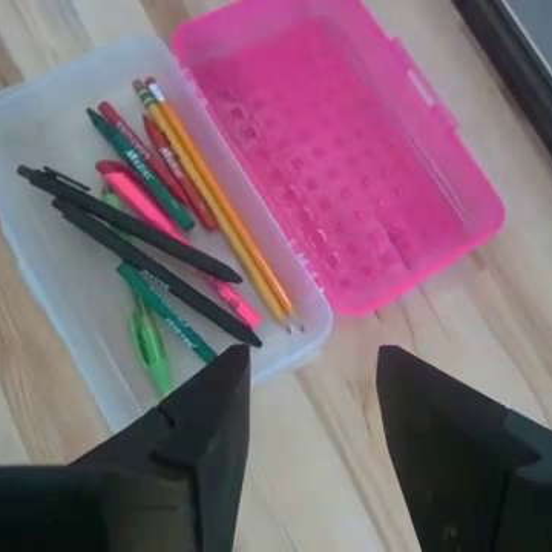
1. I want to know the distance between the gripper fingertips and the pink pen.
0.236m.
